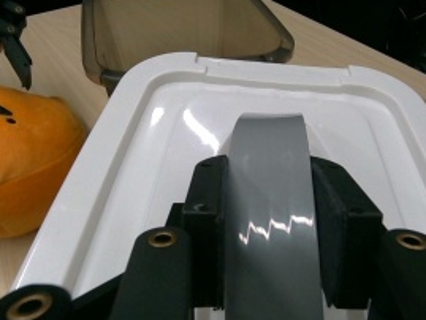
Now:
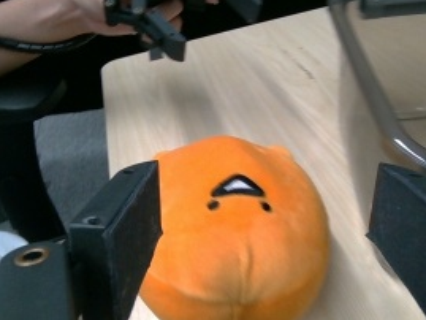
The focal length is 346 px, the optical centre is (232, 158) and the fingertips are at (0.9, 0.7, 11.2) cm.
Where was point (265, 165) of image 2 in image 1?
[20, 99]
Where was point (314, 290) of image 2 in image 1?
[59, 176]
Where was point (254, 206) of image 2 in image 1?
[0, 121]
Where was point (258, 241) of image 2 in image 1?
[2, 141]
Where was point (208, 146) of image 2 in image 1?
out of view
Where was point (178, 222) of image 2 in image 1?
out of view
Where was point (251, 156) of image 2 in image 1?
[7, 93]
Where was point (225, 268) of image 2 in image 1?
out of view
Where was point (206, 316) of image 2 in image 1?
out of view
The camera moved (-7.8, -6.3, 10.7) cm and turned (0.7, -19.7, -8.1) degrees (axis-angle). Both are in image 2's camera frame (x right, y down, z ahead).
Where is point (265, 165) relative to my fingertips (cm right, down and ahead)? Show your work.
Same point in image 1: (20, 99)
Lens distortion: small
Without the rotation = (20, 99) rotated by (-0.7, 19.7, 8.1) degrees = (168, 93)
Shift in x = 168 - 265 = -97 px
Pixels from centre = 168 - 232 = -64 px
Depth = (focal length * move right - pixels from centre * move ahead) / shift = (346 * (-7.8) - (-64) * 10.7) / (-97) = (-2698.8 - (-684.8)) / (-97) = -2014 / (-97) = 20.8 cm
Right of the camera = (x - centre x) * depth / focal length = (265 - 232) * 20.8 / 346 = 2.0 cm
Down from the camera = (y - centre y) * depth / focal length = (165 - 158) * 20.8 / 346 = 0.4 cm
From the fingertips = (right, down, depth) - fingertips = (2.0, 0.4, 20.8) - (0.9, 0.7, 11.2) = (1.1, -0.3, 9.6) cm
If I closed now, would that point be between the fingertips? no
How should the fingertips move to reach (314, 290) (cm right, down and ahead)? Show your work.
Same point in image 1: (59, 176)
Lens distortion: small
Without the rotation = (59, 176) rotated by (-0.7, 19.7, 8.1) degrees = (189, 164)
Shift in y = 164 - 290 = -126 px
Pixels from centre = 164 - 158 = 6 px
Depth = (focal length * move down - pixels from centre * move ahead) / shift = (346 * (-6.3) - 6 * 10.7) / (-126) = (-2179.8 - 64.2) / (-126) = -2244 / (-126) = 17.8 cm
Right of the camera = (x - centre x) * depth / focal length = (314 - 232) * 17.8 / 346 = 4.2 cm
Down from the camera = (y - centre y) * depth / focal length = (290 - 158) * 17.8 / 346 = 6.8 cm
From the fingertips = (right, down, depth) - fingertips = (4.2, 6.8, 17.8) - (0.9, 0.7, 11.2) = (3.3, 6.1, 6.6) cm
If I closed now, would that point be between the fingertips? no
